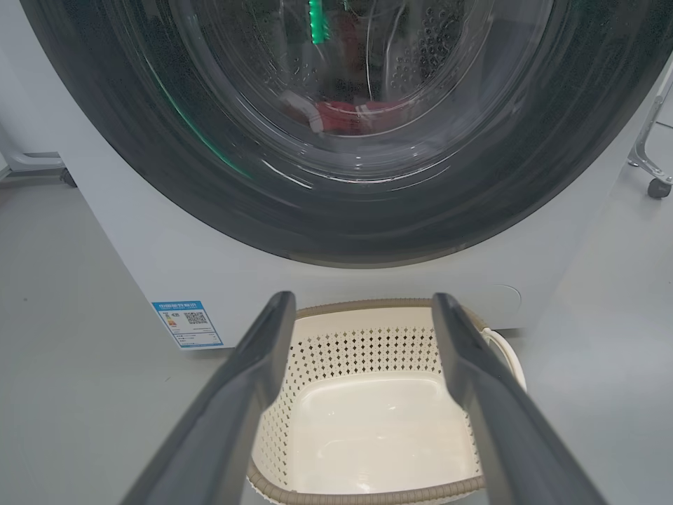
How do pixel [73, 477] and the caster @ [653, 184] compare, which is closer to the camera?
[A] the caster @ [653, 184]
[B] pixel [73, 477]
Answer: [B]
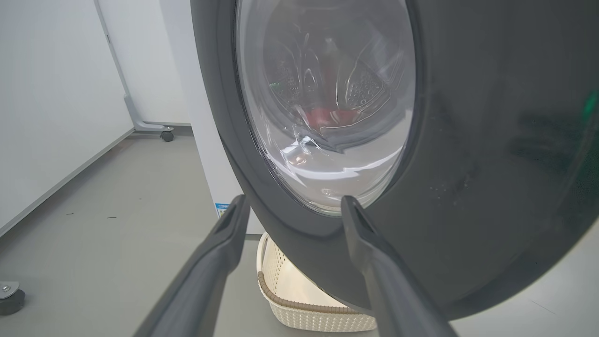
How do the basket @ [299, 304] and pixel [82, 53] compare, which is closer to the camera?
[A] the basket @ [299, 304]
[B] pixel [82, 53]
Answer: [A]
